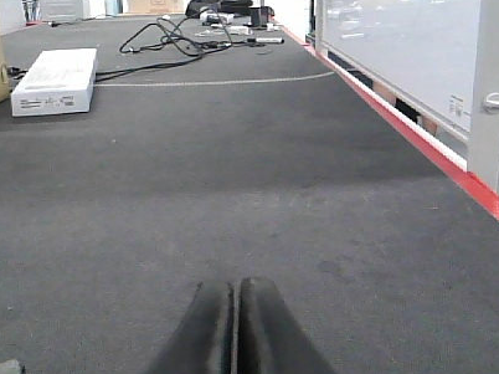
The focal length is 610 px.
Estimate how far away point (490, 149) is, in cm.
78.0
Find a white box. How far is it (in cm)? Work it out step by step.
Position in the image: (56, 86)
Opposite edges: (19, 84), (93, 80)
Size in pixels = sqrt((93 - 19)^2 + (84 - 80)^2) = 74 px
Physical size ≈ 14.3 cm
Distance = focal length * physical size / size in pixels = 610 * 14.3 / 74 = 117.9 cm
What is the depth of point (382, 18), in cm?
122.1
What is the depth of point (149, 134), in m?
1.014
